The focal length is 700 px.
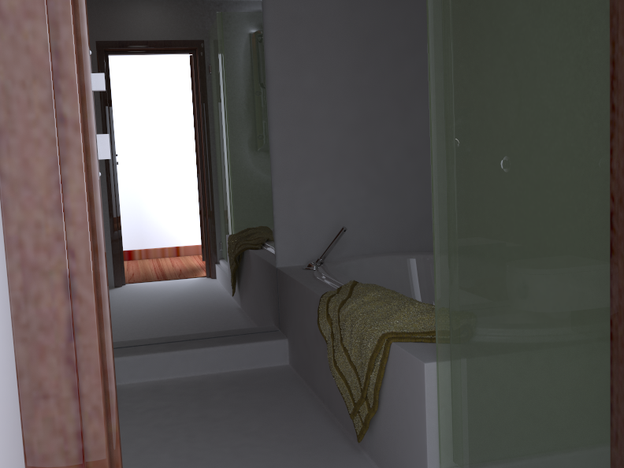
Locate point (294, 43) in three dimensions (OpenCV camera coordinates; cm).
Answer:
(-9, -94, 344)

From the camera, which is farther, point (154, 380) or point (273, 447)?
point (154, 380)

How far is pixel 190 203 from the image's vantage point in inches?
132

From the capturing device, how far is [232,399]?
2.93 m

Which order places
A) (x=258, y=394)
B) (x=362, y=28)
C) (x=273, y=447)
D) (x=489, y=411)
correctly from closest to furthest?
1. (x=489, y=411)
2. (x=273, y=447)
3. (x=258, y=394)
4. (x=362, y=28)

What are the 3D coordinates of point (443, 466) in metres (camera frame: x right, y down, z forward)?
(0.35, 0.61, 1.85)

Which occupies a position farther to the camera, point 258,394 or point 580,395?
point 258,394

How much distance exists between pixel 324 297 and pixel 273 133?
110 cm

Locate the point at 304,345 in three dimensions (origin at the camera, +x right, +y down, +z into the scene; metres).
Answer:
(-0.03, 0.49, 3.07)

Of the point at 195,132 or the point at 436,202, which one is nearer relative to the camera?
the point at 436,202

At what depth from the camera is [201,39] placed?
330 cm

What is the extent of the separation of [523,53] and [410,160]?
2.27 metres

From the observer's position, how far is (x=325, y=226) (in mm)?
3573

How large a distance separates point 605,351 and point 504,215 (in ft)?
1.26

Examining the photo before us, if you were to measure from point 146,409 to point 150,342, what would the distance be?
56 cm

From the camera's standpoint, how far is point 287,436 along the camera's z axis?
8.29ft

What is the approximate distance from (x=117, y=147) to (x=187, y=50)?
57 cm

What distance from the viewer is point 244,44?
3357mm

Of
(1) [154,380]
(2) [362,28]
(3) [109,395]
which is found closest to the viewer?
(3) [109,395]

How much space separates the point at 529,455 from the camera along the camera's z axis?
4.89ft

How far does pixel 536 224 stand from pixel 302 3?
2372 millimetres

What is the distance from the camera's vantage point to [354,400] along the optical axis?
2.30 meters

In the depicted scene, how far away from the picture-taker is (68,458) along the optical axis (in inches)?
27.5
